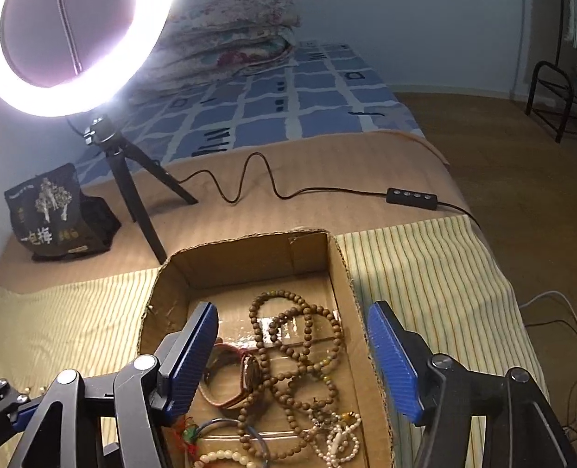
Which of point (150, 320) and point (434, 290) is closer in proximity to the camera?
point (150, 320)

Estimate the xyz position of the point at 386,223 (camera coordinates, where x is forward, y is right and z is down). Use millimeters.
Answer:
(333, 119, -13)

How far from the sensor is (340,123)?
551 mm

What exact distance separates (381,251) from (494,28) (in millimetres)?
1749

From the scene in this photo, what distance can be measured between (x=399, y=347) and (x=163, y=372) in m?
0.07

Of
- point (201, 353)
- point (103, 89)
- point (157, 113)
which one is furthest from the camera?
point (157, 113)

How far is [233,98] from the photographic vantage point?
0.76 meters

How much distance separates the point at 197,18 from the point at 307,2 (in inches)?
25.54

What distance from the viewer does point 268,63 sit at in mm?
913

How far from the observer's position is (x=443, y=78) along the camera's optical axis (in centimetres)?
129.8

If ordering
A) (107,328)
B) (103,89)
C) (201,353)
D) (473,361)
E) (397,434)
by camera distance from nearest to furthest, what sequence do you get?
1. (201,353)
2. (397,434)
3. (473,361)
4. (103,89)
5. (107,328)

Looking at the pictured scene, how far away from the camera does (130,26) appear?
0.628ft

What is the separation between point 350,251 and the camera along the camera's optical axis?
1.016ft

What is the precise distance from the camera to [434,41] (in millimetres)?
1144

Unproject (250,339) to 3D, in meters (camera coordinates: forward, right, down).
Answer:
(0.252, -0.035, 0.098)

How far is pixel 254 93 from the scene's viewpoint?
76.4 cm

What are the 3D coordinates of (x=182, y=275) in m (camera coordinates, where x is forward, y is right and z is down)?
(0.279, -0.110, 0.043)

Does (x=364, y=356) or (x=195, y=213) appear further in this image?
(x=195, y=213)

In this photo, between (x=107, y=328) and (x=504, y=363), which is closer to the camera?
(x=504, y=363)

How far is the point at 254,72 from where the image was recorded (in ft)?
3.04

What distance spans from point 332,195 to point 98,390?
358mm

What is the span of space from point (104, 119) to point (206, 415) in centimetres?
33.5

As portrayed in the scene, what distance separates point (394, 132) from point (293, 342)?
0.42m
